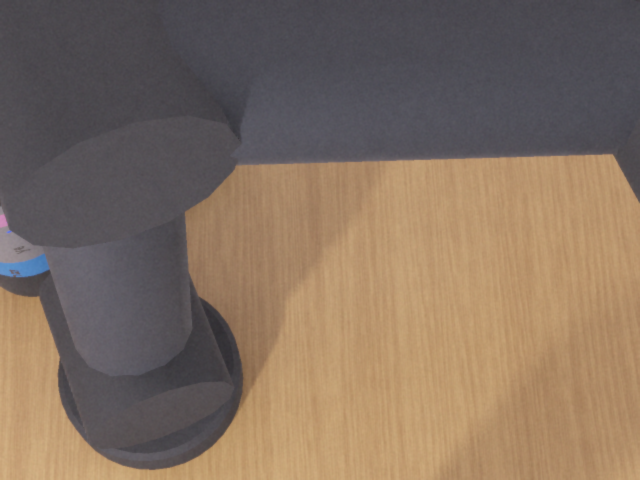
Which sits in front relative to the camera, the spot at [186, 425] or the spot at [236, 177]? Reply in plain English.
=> Should be the spot at [186, 425].
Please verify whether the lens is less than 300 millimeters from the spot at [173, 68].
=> No
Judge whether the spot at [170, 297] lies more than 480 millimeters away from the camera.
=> Yes
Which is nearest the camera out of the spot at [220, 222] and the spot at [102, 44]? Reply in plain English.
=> The spot at [102, 44], by the look of it.
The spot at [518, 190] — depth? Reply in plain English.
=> About 899 millimeters from the camera.
